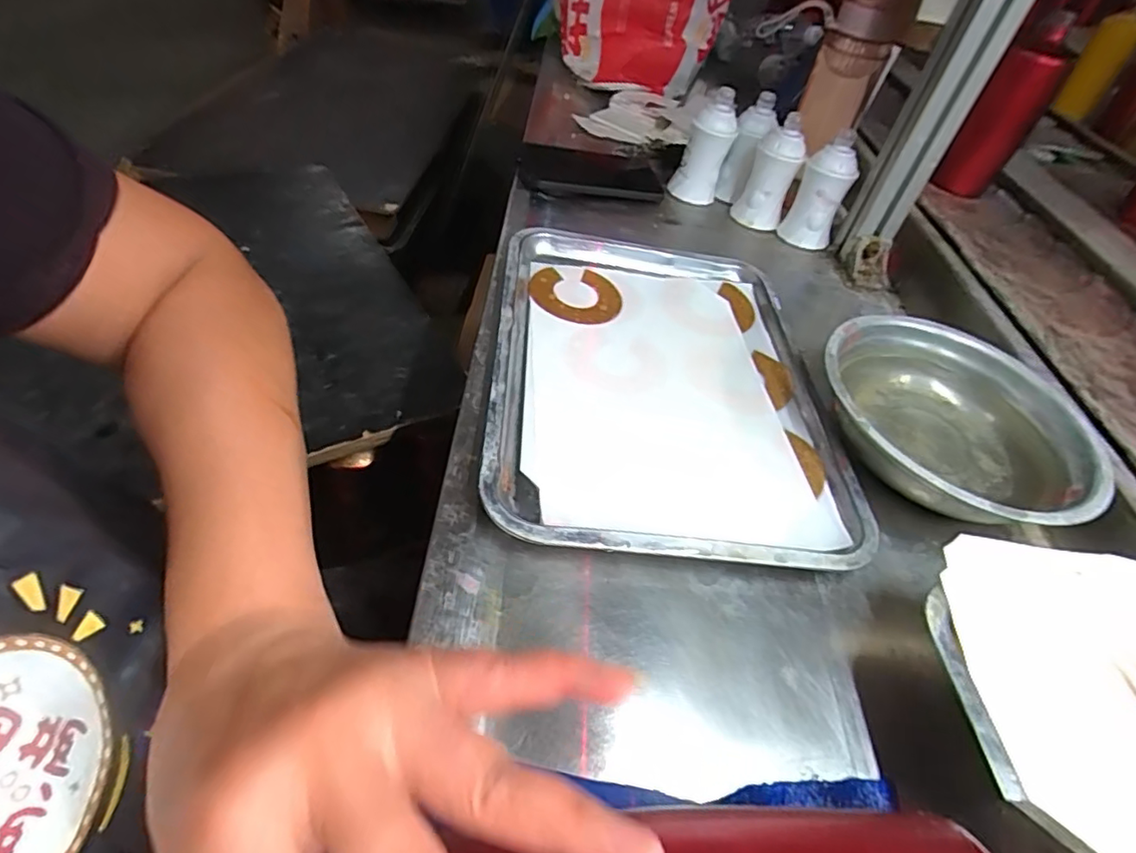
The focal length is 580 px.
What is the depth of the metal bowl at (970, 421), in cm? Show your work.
Opposite edges: (824, 358), (1113, 502)
Physical size ~ 24.4 cm
Size in the image = sqrt((1113 - 824)**2 + (502 - 358)**2) = 323 px
Distance from the camera = focal length * physical size / size in the image = 580 * 24.4 / 323 = 43.8 cm
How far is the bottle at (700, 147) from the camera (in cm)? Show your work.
Opposite edges: (727, 86), (686, 203)
Physical size ~ 14.8 cm
Size in the image = sqrt((727 - 686)**2 + (203 - 86)**2) = 124 px
Distance from the camera = focal length * physical size / size in the image = 580 * 14.8 / 124 = 69.2 cm
